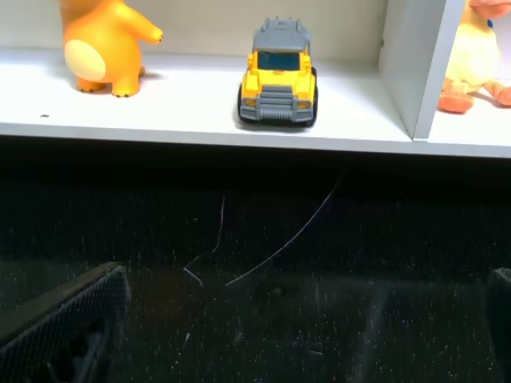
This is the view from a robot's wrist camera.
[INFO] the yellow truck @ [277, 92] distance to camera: 27.1 cm.
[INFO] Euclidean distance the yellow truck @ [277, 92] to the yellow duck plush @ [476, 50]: 20.2 cm.
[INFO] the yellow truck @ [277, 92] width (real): 5.3 cm.
